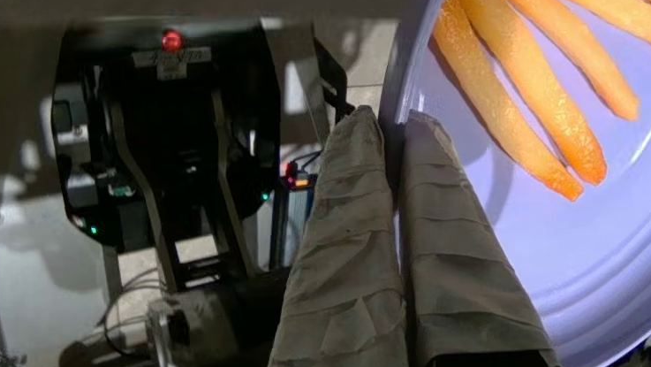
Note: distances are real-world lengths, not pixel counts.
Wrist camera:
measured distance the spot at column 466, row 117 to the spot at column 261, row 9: 8 cm
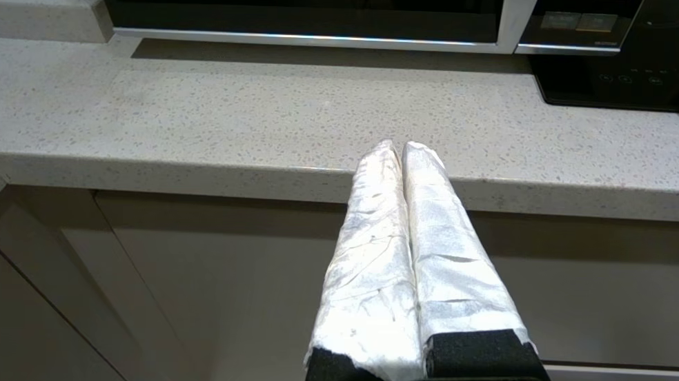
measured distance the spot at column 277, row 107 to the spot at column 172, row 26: 12 cm
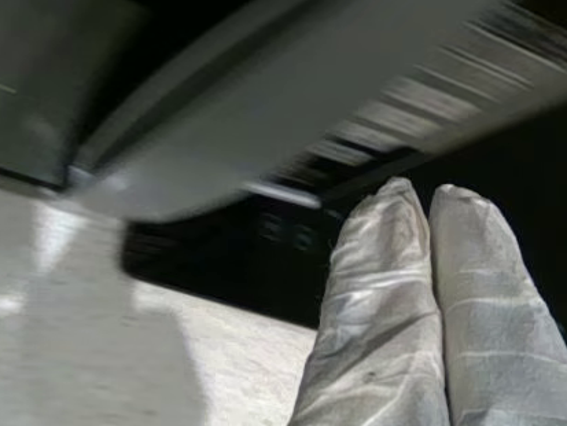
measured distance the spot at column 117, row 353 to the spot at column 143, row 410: 3 cm
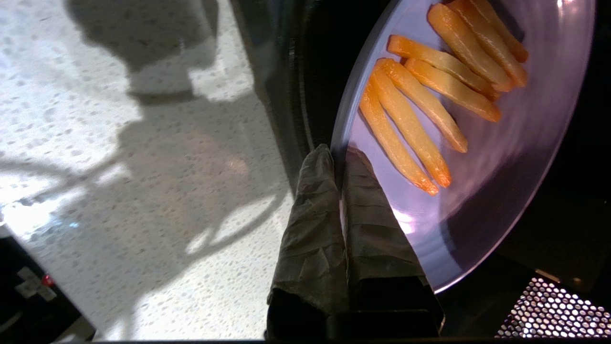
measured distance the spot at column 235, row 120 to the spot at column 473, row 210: 18 cm
